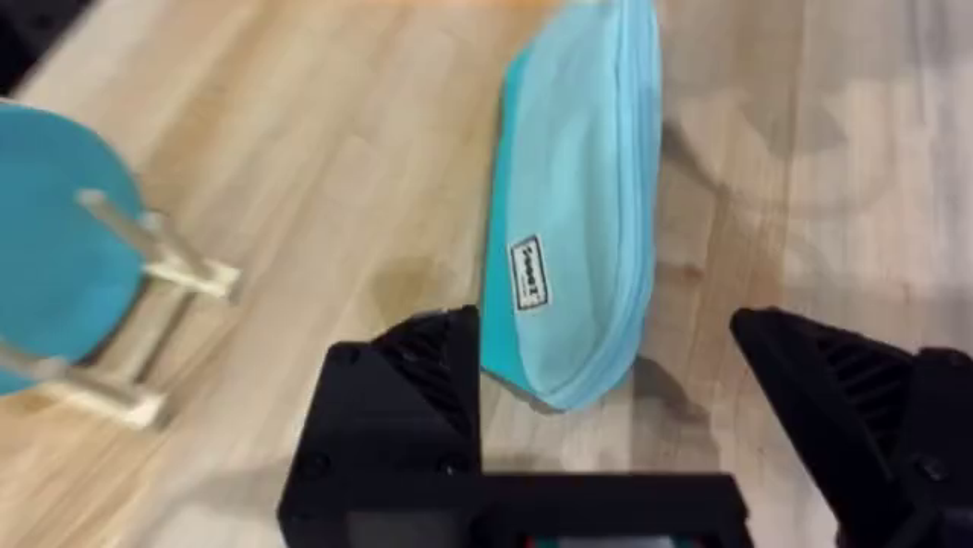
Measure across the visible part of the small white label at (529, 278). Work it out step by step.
True size ≈ 3.1 cm
Opposite edges: (524, 239), (533, 308)
Size in pixels = √((533 - 524)² + (308 - 239)²) = 70 px
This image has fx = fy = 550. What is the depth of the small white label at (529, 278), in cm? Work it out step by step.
Distance = focal length × true size / size in pixels = 550 × 3.1 / 70 = 24.4 cm
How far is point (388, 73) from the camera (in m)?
0.351
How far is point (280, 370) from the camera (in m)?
0.273
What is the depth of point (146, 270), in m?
0.270
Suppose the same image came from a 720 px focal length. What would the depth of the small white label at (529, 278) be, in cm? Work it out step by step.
Distance = focal length × true size / size in pixels = 720 × 3.1 / 70 = 31.9 cm
